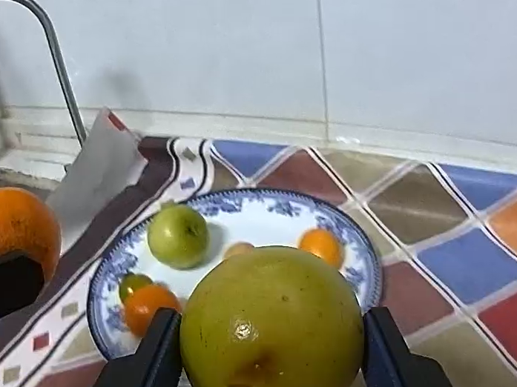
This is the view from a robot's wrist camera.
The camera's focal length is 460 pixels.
To approach the green apple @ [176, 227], should a gripper at the image's centre head left or right in the picture?
A: right B: left
B

With left and right reversed by mistake, which of the large yellow-green fruit @ [271, 331] or the green apple would be picked as 'the one on the left'?
A: the green apple B: the large yellow-green fruit
B

To get the large yellow-green fruit @ [271, 331] sharp after focusing on the green apple, would the focus have to move farther out?
A: yes B: no
B

